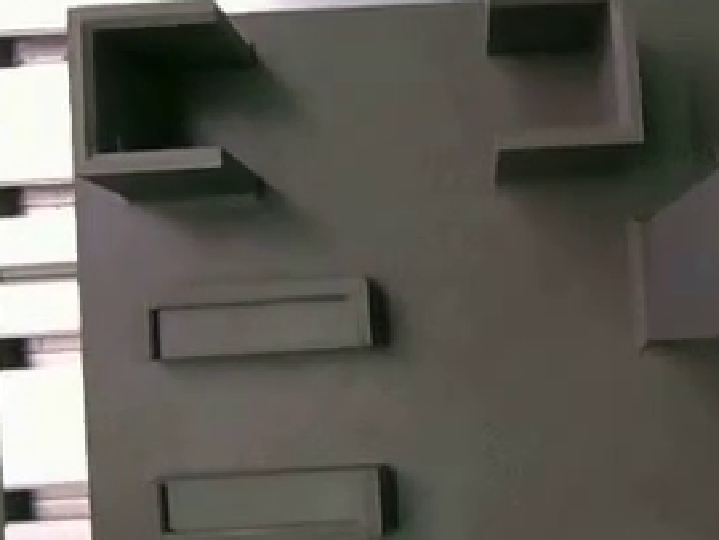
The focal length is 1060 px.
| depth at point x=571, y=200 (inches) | 10.5 |
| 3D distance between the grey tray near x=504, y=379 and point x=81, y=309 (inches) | 4.3 |
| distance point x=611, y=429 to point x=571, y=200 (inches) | 2.3 |
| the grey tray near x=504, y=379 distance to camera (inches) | 10.5 |
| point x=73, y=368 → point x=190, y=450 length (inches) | 1.5 |
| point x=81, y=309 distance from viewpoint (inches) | 11.0 |
